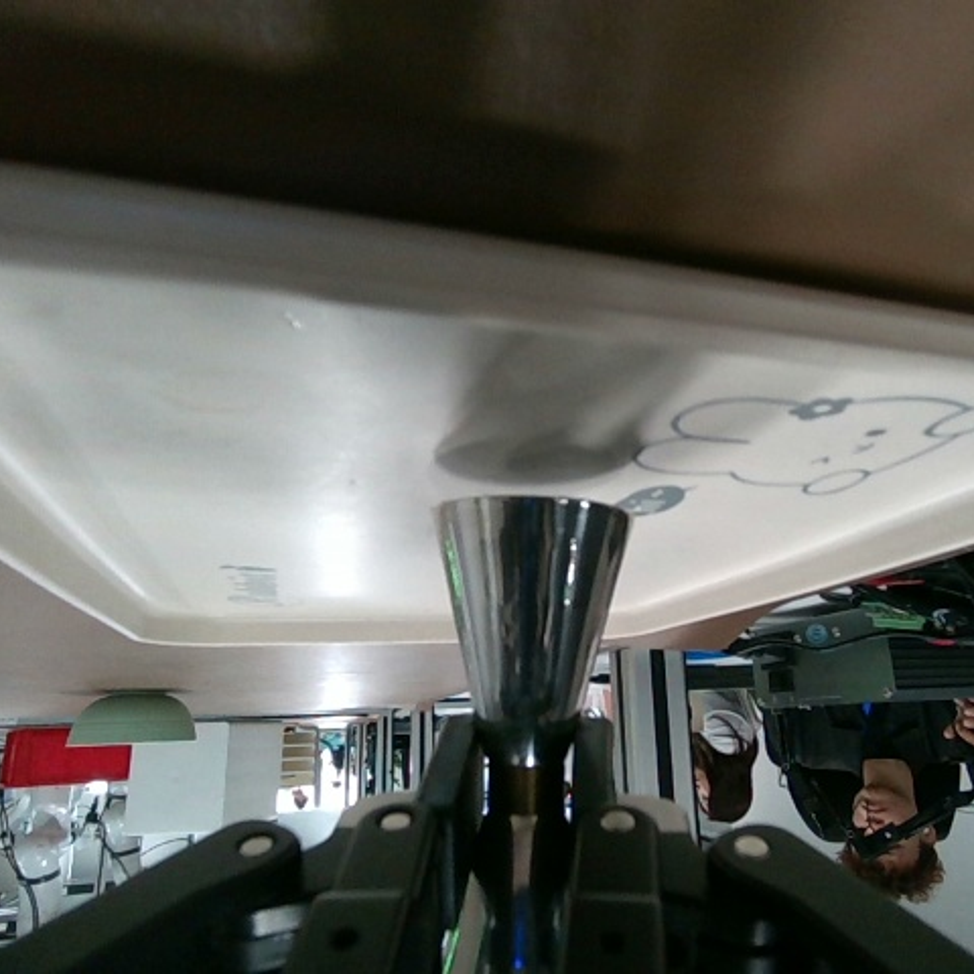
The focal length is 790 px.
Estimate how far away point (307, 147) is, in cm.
7.8
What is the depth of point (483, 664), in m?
0.14
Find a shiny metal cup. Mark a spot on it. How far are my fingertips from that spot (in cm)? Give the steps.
Where the fingertips would meet: pixel (525, 793), depth ≈ 16.4 cm
Shiny metal cup: pixel (534, 563), depth ≈ 14.0 cm
Ahead = object depth − fingertip depth = 14.0 − 16.4 = -2.4 cm
Right of the fingertips ≈ 0.3 cm
Down from the fingertips ≈ -5.0 cm
Total distance = √(ahead² + right² + down²) = √((-2.4)² + 0.3² + (-5.0)²) = 5.6 cm
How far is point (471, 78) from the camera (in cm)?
7.0
